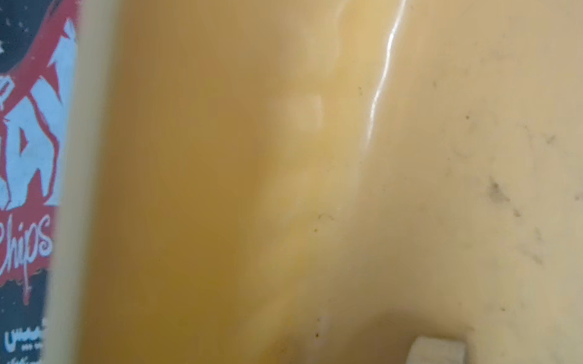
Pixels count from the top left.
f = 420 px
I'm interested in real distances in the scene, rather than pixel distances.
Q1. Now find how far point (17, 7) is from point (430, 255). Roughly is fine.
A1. In the real scene, point (430, 255) and point (17, 7) are separated by 0.13m, point to point.

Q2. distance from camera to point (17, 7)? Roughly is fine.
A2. The photo places point (17, 7) at a depth of 0.13m.

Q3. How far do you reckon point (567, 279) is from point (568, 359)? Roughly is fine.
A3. The distance of point (567, 279) from point (568, 359) is about 0.02m.

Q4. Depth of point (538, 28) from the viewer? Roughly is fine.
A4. The depth of point (538, 28) is 0.08m.

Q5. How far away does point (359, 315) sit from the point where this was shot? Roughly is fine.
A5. From the lens, point (359, 315) is about 0.11m away.

